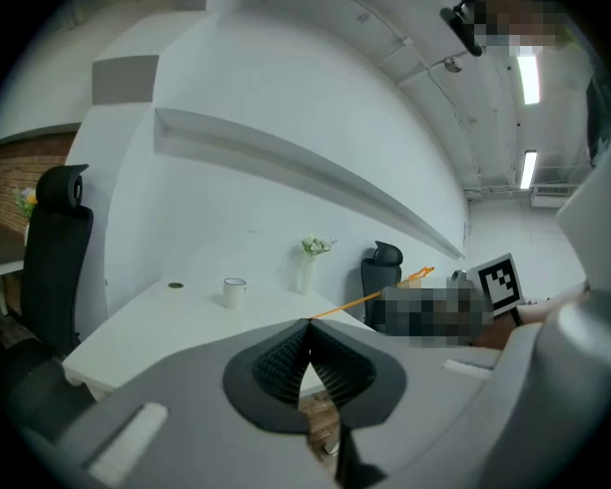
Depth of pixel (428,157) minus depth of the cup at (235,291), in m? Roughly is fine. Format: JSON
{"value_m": 0.9}
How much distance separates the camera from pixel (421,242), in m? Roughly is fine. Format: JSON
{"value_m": 1.5}
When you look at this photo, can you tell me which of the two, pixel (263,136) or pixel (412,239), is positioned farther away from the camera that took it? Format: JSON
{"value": "pixel (412,239)"}
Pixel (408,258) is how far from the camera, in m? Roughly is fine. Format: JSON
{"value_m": 1.4}
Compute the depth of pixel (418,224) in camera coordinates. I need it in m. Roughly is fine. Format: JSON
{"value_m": 1.4}
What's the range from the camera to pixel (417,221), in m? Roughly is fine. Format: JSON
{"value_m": 1.3}
